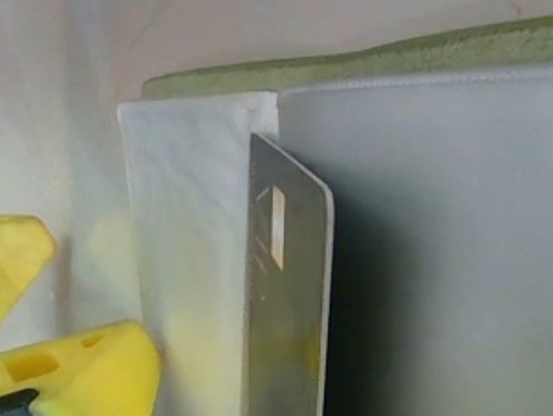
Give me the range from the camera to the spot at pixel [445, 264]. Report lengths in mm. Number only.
86
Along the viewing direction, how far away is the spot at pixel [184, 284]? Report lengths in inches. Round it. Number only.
7
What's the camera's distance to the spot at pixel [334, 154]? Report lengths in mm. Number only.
108
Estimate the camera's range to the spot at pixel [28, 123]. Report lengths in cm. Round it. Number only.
30
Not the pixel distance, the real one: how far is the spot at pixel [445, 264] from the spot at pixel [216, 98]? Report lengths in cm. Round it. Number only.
7
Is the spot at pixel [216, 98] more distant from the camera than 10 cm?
yes
